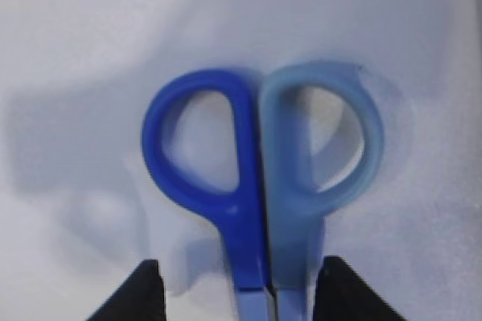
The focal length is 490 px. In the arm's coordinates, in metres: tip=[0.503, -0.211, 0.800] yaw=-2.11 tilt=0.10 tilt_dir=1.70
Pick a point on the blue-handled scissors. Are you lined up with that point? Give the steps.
Blue-handled scissors: at (261, 184)
Going straight down, the gripper lands at: (237, 271)
Gap right in the picture ≈ 0.005 m
Gap up in the picture ≈ 0.023 m
Picture right, in the arm's axes = (cos(yaw), sin(yaw)) = (cos(-2.11), sin(-2.11)) = (-0.513, -0.858)
Picture up, in the arm's axes = (-sin(yaw), cos(yaw)) = (0.858, -0.513)
Move = gap right × picture right + gap up × picture up = 0.005 × (-0.513, -0.858) + 0.023 × (0.858, -0.513) = (0.017, -0.016) m
Target = tip + move = (0.503, -0.211) + (0.017, -0.016) = (0.520, -0.227) m
Length of the move = √(0.017² + (-0.016)²) = 0.023 m
Lined up (within 0.02 m)? 0.023 ≥ 0.02, so no
